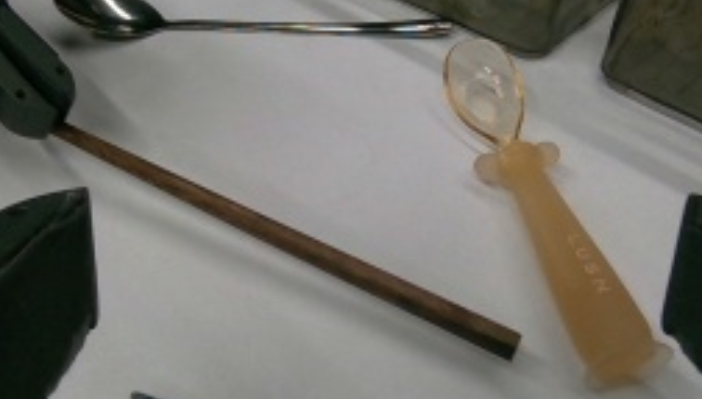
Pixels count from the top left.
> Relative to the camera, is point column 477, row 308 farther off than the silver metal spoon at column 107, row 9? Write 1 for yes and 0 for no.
0
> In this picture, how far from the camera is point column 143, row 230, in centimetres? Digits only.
19.7
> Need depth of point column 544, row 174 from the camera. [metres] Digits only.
0.191
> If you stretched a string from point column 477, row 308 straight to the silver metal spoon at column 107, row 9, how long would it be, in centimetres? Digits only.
21.4
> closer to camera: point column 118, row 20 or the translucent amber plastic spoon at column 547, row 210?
translucent amber plastic spoon at column 547, row 210
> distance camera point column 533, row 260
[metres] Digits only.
0.181
